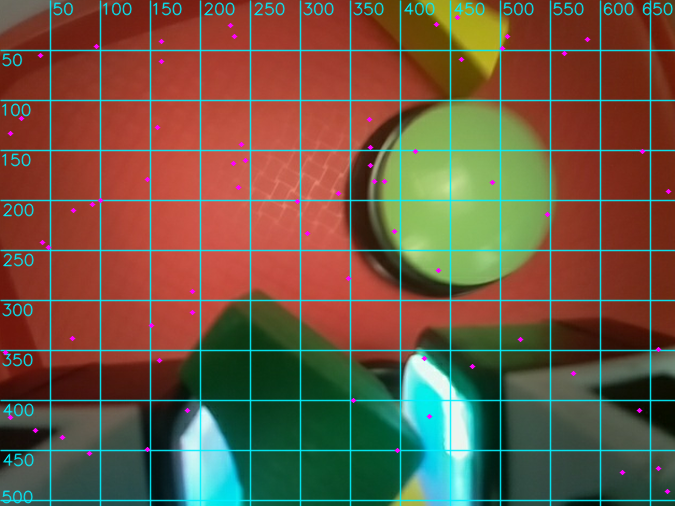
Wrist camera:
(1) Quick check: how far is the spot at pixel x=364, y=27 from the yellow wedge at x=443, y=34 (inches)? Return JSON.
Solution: {"result_in": 1.6}
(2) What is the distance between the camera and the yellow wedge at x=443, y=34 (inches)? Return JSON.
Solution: {"result_in": 5.3}
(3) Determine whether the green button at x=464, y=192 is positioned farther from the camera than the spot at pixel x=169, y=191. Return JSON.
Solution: {"result": false}
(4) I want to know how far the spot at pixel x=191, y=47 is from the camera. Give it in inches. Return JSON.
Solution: {"result_in": 5.9}
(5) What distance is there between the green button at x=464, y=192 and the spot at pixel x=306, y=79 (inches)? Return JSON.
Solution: {"result_in": 3.4}
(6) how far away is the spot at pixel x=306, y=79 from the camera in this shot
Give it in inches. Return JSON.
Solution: {"result_in": 6.1}
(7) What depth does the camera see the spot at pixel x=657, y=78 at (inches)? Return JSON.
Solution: {"result_in": 7.0}
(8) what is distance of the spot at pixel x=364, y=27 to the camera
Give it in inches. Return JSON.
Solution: {"result_in": 6.2}
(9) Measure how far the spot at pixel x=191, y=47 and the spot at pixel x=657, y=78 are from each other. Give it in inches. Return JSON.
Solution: {"result_in": 9.6}
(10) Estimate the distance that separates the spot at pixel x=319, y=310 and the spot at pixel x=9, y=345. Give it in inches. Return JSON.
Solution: {"result_in": 5.5}
